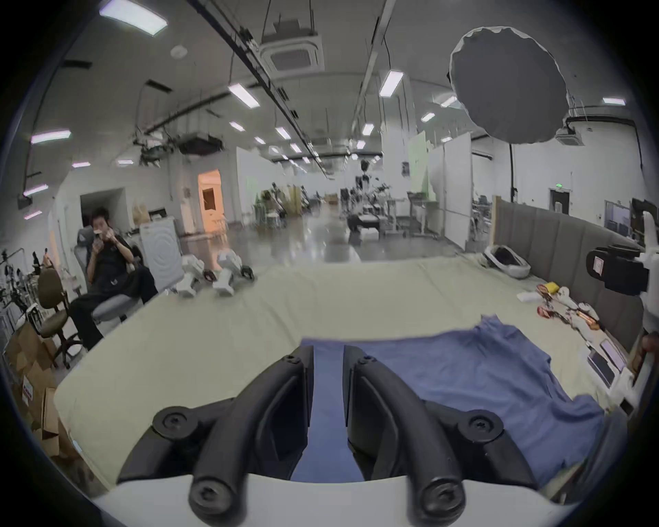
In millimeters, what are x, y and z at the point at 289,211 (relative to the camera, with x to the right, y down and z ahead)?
(-1430, -1917, 6819)

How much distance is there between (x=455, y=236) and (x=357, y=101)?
5.89 meters

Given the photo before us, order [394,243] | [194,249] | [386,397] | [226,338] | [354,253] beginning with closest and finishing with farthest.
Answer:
[386,397] < [226,338] < [354,253] < [394,243] < [194,249]

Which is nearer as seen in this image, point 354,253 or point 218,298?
point 218,298

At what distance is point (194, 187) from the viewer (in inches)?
232.09

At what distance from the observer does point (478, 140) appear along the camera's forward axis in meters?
5.67

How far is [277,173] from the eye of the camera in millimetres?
6782

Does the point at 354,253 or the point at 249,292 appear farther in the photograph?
the point at 354,253

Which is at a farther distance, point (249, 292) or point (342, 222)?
point (342, 222)

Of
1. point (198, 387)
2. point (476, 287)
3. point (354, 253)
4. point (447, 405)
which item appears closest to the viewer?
point (447, 405)

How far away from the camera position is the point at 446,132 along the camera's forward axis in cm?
539.4

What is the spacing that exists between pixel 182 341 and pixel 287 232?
460.9 cm

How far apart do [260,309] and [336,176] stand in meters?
6.99

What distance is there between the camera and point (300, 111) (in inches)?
227.93

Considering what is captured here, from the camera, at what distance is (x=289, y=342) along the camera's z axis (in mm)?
478

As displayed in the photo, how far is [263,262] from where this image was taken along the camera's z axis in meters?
2.99

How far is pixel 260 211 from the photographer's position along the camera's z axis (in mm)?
6112

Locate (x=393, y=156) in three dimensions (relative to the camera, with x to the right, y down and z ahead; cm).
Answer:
(195.0, -326.4, 510.6)

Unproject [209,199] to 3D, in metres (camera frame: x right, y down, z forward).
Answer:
(-4.441, -2.413, 6.132)

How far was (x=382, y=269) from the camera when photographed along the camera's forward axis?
2.980 feet

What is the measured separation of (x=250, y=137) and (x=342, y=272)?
25.218ft

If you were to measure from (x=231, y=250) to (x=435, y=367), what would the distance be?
856mm

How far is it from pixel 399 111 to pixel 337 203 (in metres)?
3.89
